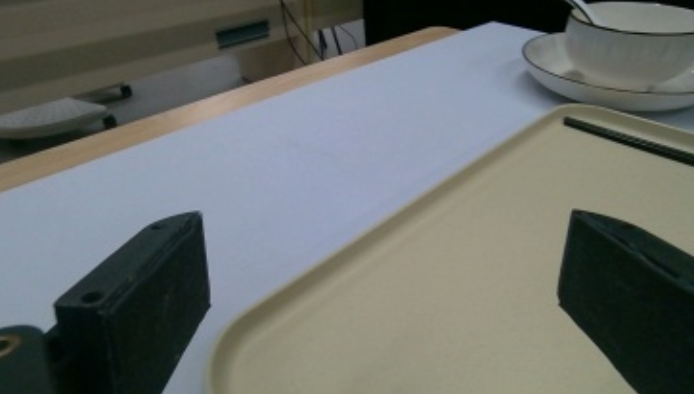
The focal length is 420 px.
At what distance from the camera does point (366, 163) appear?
32 centimeters
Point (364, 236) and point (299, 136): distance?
15 centimeters
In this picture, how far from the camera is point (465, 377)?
18 centimeters
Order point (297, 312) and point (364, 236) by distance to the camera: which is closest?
point (297, 312)
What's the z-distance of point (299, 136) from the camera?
36 centimeters
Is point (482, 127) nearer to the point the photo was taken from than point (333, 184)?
no
